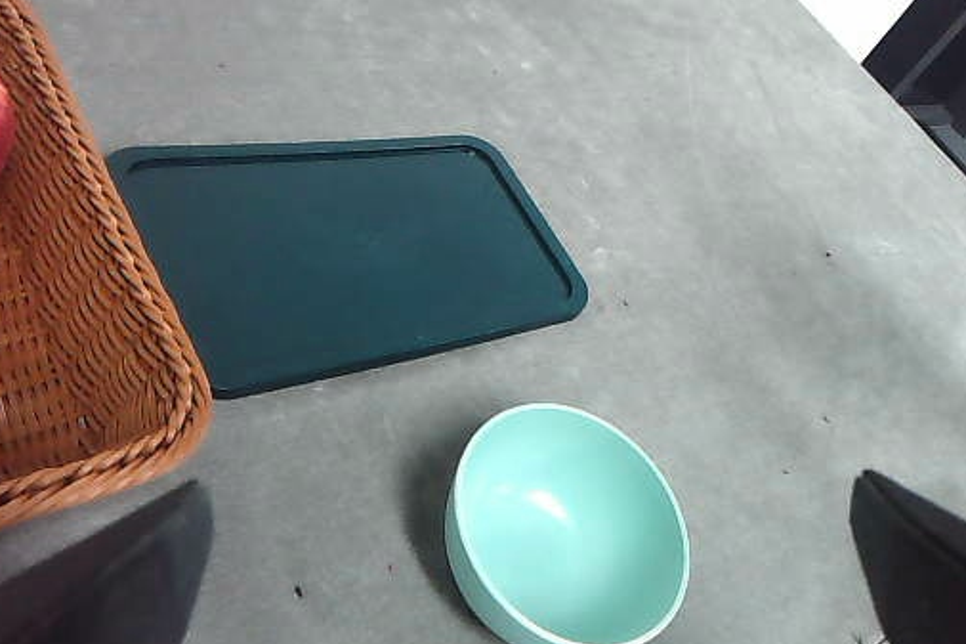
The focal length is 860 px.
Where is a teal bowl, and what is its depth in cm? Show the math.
Position in the image: (569, 530)
Endpoints: (443, 532), (686, 532)
Size in pixels = 686 − 443 = 243 px
True size ≈ 11.9 cm
Depth = focal length × true size / size in pixels = 860 × 11.9 / 243 = 42.1 cm
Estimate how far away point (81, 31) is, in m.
0.534
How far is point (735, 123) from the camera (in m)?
0.848
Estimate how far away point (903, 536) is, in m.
0.105
